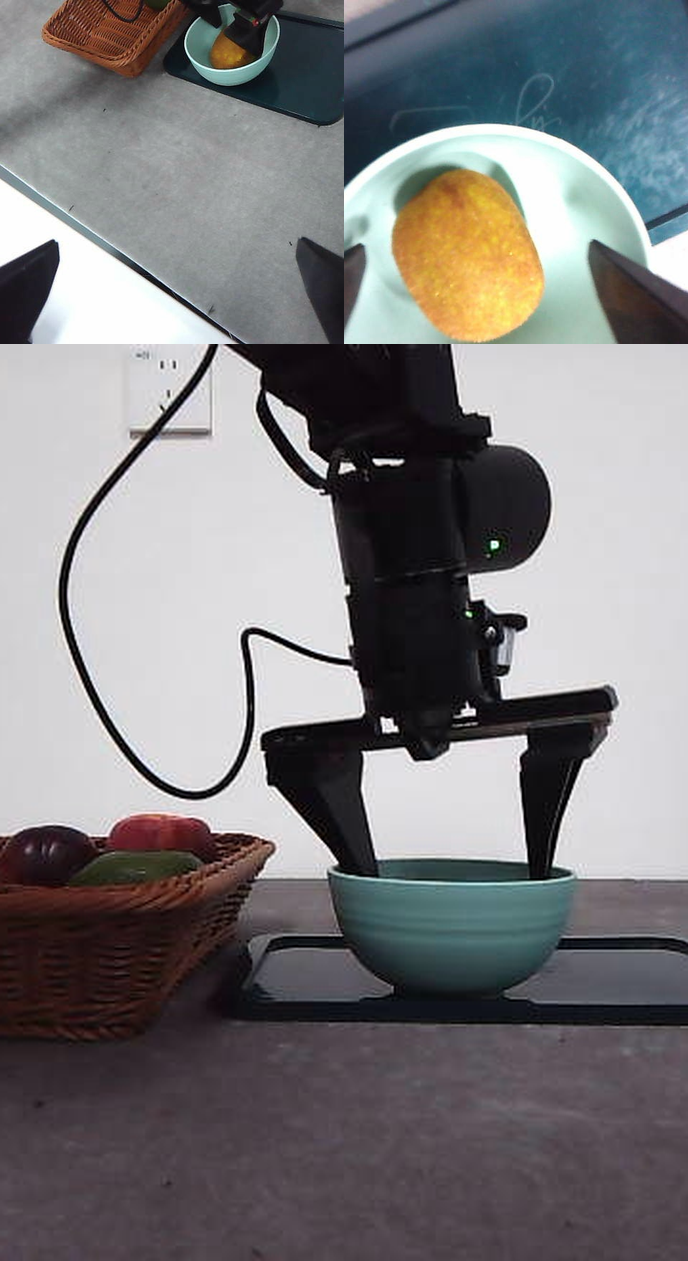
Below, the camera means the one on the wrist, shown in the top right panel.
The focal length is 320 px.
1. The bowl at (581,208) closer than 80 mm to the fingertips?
yep
